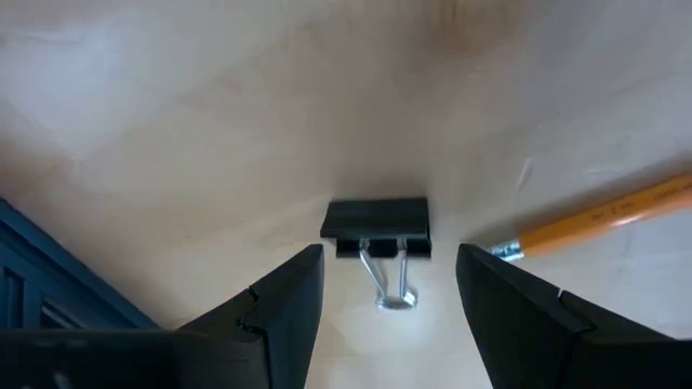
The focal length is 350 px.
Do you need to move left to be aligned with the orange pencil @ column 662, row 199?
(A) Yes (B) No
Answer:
B
